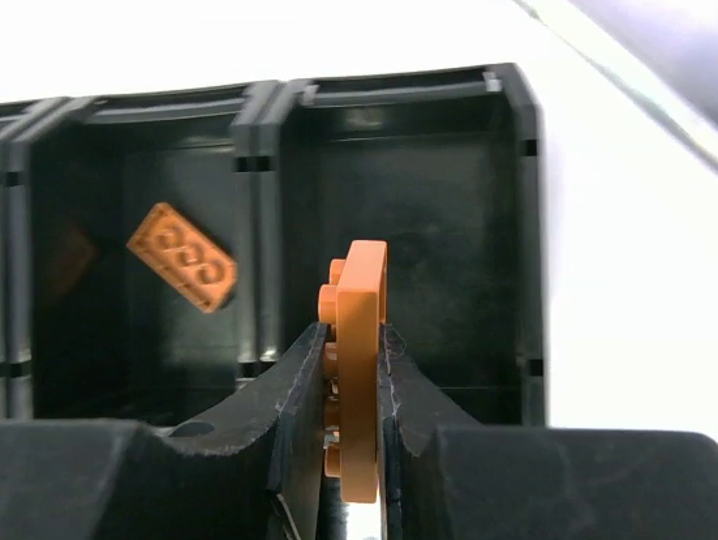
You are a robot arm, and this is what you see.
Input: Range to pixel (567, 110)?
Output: About 11.0 in from the camera.
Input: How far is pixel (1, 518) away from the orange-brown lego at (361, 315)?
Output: Straight line: 3.9 in.
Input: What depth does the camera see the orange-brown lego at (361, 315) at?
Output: Roughly 5.1 in.
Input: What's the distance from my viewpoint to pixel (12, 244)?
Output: Depth: 9.3 in.
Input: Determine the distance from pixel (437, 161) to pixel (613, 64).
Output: Straight line: 4.4 in.
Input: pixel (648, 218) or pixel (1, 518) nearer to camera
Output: Pixel (1, 518), by the look of it.
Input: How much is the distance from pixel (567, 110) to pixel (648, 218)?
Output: Just about 2.9 in.
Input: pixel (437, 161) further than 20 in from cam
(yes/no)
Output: No
